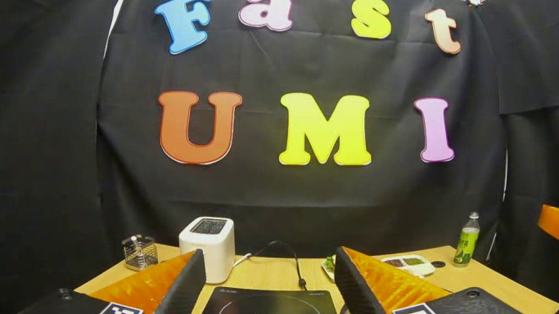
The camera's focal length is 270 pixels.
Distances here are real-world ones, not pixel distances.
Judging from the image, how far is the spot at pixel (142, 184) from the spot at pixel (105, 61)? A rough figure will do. 601 millimetres
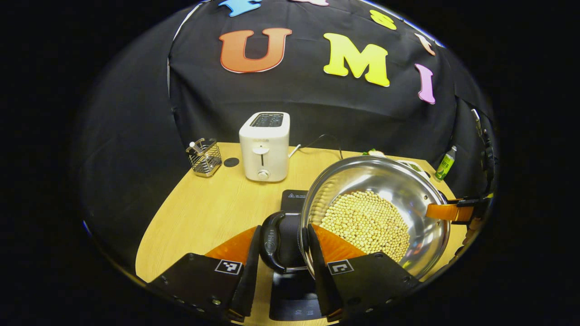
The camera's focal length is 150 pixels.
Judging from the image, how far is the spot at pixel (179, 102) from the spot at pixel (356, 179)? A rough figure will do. 822 millimetres
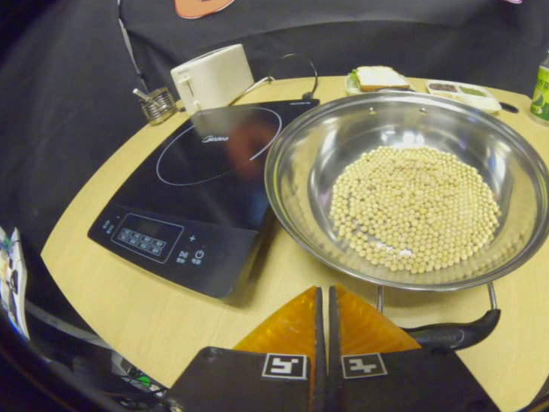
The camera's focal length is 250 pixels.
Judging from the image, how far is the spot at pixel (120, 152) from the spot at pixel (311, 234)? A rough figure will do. 649 millimetres
